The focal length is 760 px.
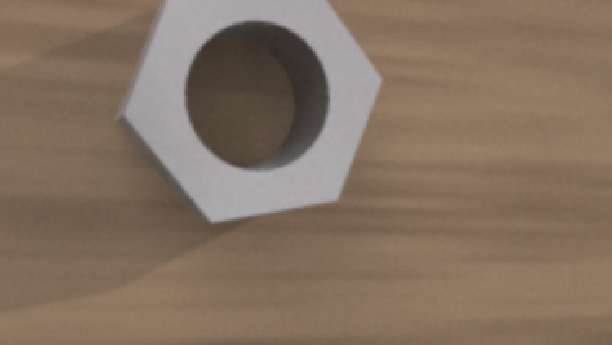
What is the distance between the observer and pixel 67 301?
0.14 m

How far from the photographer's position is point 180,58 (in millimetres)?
122

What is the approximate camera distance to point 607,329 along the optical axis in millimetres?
174

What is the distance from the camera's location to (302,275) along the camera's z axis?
15.1cm

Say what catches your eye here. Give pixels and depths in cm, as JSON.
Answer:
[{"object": "nut", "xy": [309, 67], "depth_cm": 13.6}]

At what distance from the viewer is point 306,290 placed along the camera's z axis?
0.496 ft

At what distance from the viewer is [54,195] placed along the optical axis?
136 mm
